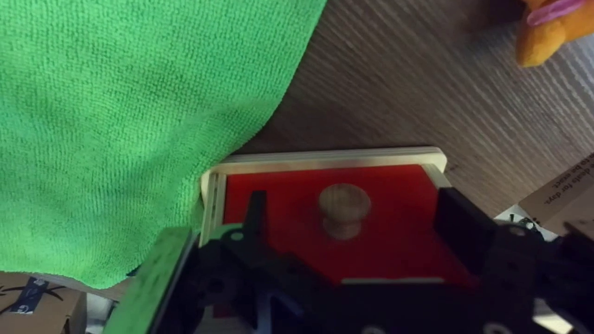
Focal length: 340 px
Operator: Give a pixel on a round wooden knob, and its distance along the optical axis in inches.
Robot: (344, 202), 6.3 inches
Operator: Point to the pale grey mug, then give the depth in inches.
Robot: There isn't a pale grey mug in this view.
